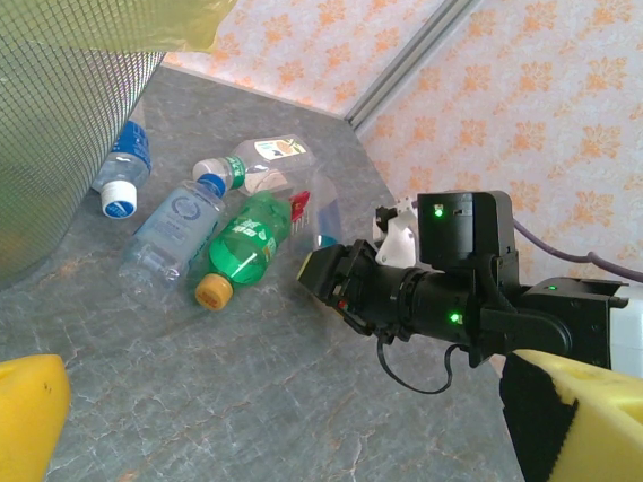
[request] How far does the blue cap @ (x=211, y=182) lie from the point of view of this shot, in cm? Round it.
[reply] 47 cm.
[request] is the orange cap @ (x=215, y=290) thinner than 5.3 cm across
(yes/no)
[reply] yes
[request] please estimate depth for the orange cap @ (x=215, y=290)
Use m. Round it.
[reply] The camera is 0.39 m from the orange cap @ (x=215, y=290).
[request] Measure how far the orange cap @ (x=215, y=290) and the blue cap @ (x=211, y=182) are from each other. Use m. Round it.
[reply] 0.13 m
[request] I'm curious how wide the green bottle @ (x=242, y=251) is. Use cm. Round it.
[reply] Around 5 cm, I'd say.
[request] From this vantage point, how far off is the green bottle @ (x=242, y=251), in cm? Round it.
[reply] About 42 cm.
